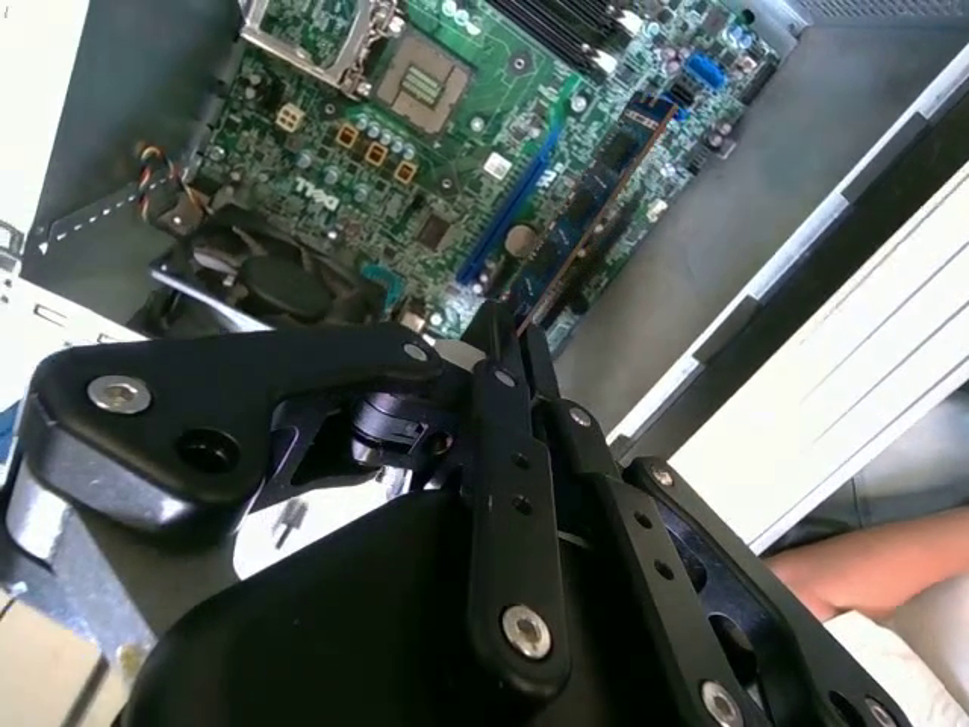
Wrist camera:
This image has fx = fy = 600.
the processor chip at x=421, y=87 distance from lens: 322mm
width of the processor chip at x=421, y=87: 39mm
